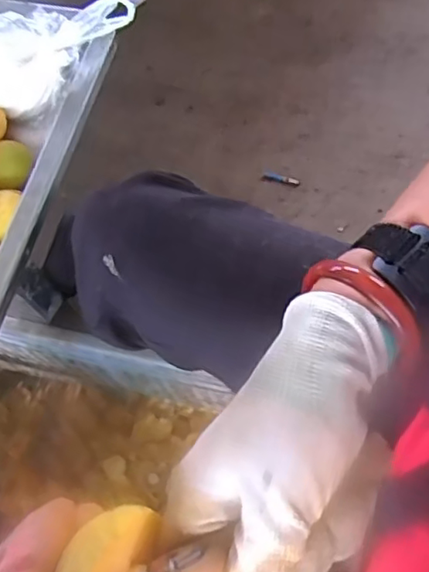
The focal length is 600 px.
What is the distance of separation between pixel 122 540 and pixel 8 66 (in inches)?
18.60

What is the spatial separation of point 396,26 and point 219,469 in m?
1.120

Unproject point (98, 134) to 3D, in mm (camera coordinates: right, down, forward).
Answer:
(-206, -270, 1060)

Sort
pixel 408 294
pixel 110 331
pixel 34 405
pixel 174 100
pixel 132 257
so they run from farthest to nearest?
1. pixel 174 100
2. pixel 34 405
3. pixel 110 331
4. pixel 132 257
5. pixel 408 294

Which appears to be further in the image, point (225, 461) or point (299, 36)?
point (299, 36)

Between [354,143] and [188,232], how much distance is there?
0.681 m

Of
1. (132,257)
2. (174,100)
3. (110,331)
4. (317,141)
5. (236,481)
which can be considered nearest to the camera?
(236,481)

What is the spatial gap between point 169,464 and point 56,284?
0.271m

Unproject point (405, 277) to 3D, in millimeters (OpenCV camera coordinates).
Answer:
(89, -4, 281)

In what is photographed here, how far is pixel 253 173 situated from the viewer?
3.274ft

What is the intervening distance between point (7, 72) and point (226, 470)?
47.0 centimetres

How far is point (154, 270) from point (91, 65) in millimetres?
245

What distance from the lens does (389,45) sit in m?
1.130

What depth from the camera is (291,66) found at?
1.092 meters

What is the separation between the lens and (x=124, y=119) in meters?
1.106

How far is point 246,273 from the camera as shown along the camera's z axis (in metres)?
0.448

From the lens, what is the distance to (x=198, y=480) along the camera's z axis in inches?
10.05

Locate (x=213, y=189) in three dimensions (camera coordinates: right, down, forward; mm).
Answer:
(-1, -158, 985)

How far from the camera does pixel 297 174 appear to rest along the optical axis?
1004mm

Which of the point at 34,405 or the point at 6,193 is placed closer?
the point at 6,193

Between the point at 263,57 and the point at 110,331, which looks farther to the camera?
the point at 263,57

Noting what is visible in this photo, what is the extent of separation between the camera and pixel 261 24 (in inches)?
44.75

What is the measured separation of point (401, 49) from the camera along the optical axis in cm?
112.1
